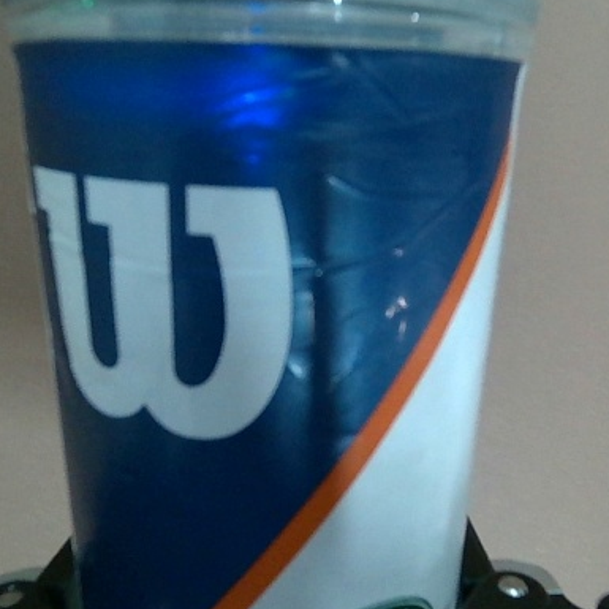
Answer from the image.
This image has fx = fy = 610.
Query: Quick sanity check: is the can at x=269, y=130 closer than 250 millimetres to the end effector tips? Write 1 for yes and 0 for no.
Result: 1
